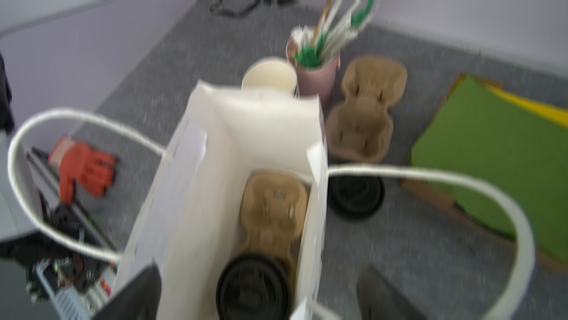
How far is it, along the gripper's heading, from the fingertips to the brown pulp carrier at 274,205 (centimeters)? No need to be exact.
It's 26 cm.

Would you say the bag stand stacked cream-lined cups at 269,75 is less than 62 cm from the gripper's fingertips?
yes

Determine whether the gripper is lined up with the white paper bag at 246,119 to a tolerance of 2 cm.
yes

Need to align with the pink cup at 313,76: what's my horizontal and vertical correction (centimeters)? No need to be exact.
Slide 10 cm to the right and 1 cm up.

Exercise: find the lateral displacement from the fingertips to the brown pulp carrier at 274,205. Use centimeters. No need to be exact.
3 cm to the right.

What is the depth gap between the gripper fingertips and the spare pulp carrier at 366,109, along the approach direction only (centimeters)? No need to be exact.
Still 33 cm.

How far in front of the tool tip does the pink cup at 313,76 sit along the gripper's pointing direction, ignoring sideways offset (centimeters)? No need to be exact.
35 cm forward.

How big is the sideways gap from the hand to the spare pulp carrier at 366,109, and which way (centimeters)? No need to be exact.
20 cm to the right, approximately.

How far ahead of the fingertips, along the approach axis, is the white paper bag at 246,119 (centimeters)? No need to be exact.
Around 17 cm forward.

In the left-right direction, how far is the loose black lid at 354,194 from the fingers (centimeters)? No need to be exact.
16 cm to the right to line up with the loose black lid at 354,194.

